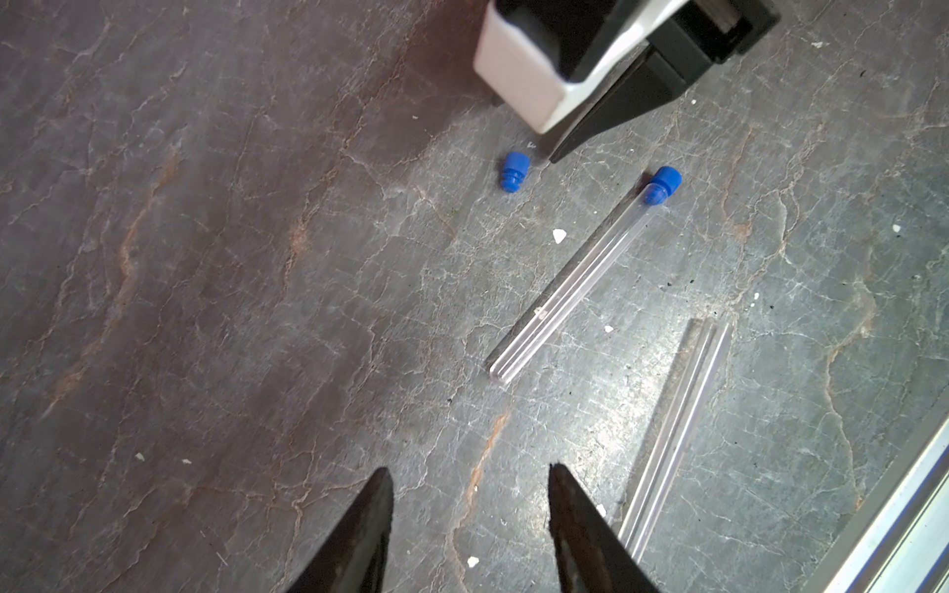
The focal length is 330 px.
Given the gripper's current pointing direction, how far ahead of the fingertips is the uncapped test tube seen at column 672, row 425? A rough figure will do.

Estimated 9 centimeters.

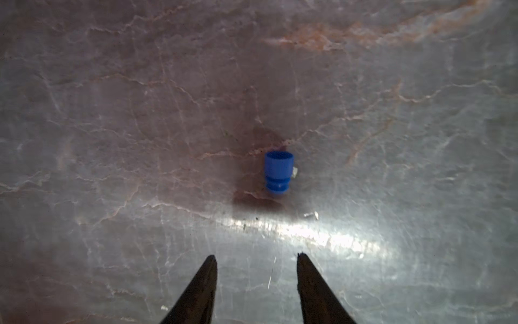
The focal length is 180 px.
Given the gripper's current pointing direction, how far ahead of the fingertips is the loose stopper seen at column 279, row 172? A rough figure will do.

Estimated 2 centimeters.

